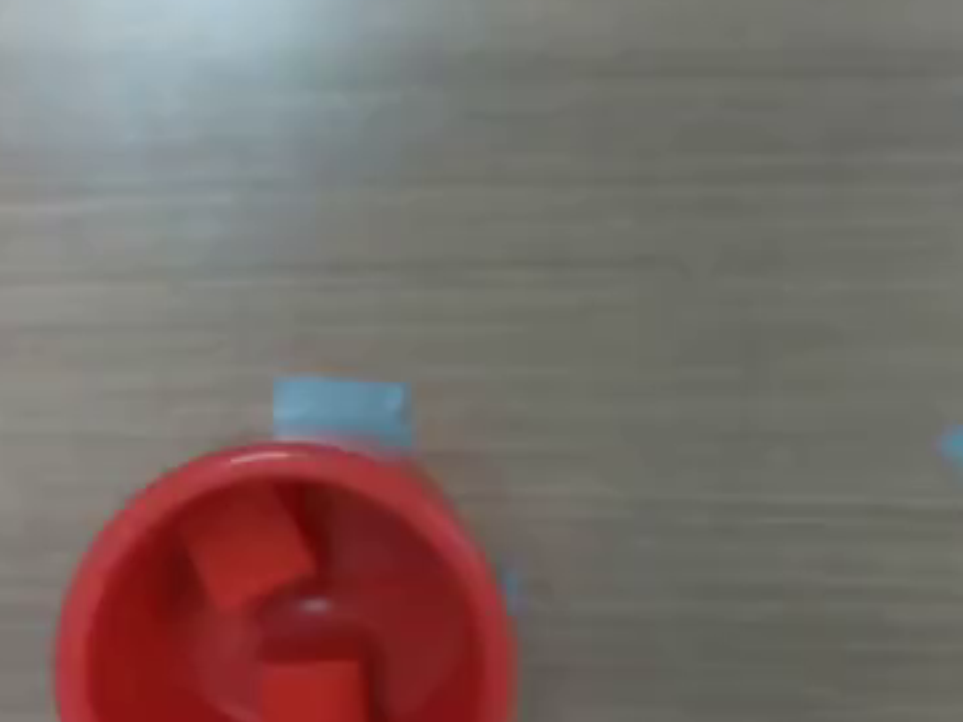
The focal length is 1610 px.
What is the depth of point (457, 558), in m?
0.334
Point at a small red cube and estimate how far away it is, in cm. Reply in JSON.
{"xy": [311, 699], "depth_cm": 38.3}
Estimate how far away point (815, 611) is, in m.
0.409
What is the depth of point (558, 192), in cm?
39.5
